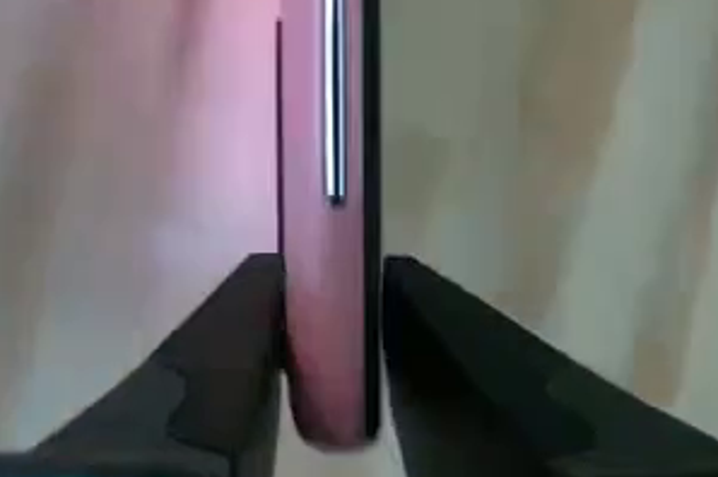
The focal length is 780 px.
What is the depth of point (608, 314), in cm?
20.2
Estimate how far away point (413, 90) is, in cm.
16.4
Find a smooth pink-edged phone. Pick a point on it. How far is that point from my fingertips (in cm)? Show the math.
Where the fingertips would meet: pixel (325, 288), depth ≈ 11.0 cm
Smooth pink-edged phone: pixel (331, 232), depth ≈ 8.5 cm
Ahead = object depth - fingertip depth = 8.5 - 11.0 = -2.5 cm
Right of the fingertips ≈ -0.2 cm
Down from the fingertips ≈ -1.0 cm
Total distance = √(ahead² + right² + down²) = √((-2.5)² + (-0.2)² + (-1.0)²) = 2.7 cm
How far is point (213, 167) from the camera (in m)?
0.145
